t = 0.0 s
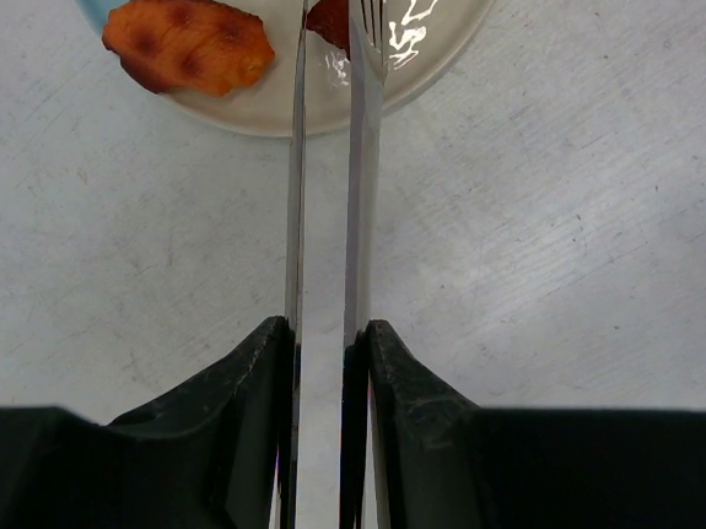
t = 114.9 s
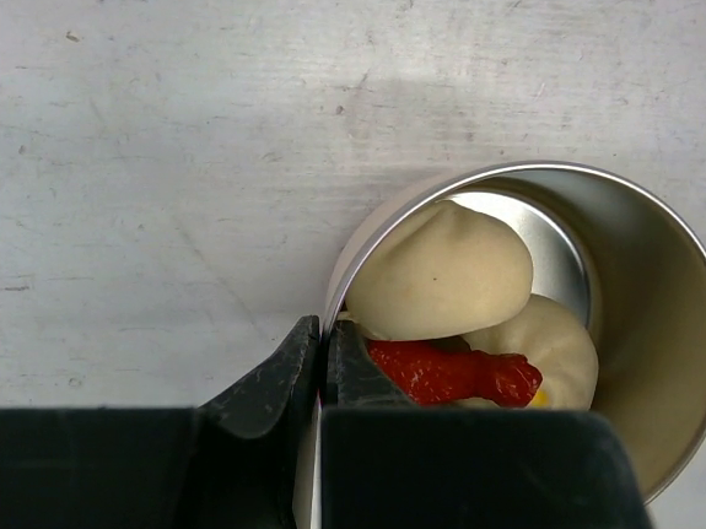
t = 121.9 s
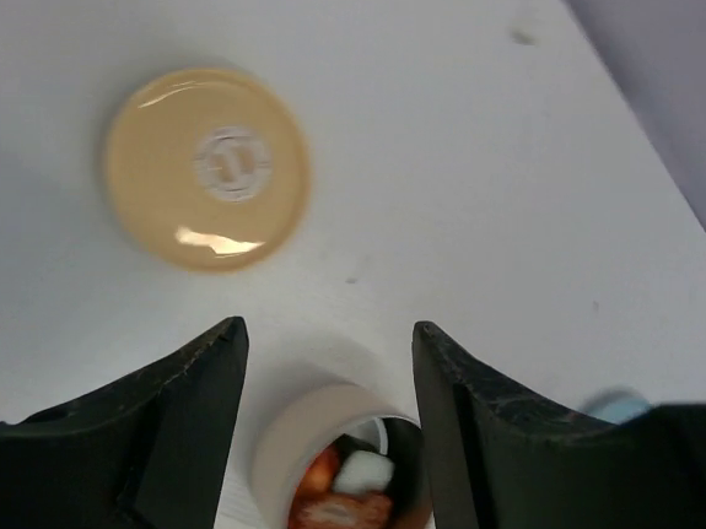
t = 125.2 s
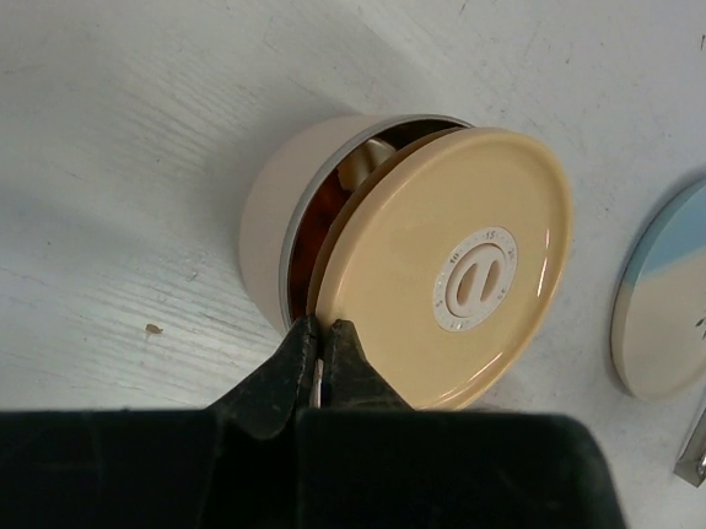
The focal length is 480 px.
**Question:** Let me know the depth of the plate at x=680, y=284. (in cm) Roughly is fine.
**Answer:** 41

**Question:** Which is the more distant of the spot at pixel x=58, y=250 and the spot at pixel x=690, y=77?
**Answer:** spot at pixel x=690, y=77

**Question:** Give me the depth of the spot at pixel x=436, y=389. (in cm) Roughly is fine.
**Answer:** 19

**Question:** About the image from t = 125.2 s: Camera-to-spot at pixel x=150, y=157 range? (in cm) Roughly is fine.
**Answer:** 19

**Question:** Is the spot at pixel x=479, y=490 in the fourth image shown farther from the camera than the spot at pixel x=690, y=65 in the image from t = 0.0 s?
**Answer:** No

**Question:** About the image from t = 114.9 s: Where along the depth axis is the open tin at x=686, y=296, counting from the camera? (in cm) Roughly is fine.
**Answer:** 16

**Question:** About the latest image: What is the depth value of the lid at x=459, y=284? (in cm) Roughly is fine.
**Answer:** 17

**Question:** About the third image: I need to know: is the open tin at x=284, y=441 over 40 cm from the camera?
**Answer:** No

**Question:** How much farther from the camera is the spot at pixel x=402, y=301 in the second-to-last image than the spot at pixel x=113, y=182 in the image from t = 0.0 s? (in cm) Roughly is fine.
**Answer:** 10

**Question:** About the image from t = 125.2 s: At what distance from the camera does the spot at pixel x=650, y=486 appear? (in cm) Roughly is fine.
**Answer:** 52

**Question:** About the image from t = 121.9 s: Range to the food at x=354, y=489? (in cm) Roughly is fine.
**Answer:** 32

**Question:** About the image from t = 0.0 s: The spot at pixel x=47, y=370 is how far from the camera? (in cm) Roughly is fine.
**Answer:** 29

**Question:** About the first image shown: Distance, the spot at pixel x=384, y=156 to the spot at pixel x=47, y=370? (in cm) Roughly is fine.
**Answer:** 24

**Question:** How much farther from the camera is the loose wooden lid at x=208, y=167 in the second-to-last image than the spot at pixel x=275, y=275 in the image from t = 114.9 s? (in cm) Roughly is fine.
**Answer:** 7

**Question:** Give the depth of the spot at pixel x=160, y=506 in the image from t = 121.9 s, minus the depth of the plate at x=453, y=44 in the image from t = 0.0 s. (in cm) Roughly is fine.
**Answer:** -13

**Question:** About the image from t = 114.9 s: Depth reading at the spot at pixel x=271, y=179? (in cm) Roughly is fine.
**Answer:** 19

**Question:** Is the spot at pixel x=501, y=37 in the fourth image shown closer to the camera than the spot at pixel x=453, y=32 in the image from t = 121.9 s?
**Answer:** Yes

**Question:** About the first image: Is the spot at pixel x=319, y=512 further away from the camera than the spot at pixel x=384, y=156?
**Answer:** Yes

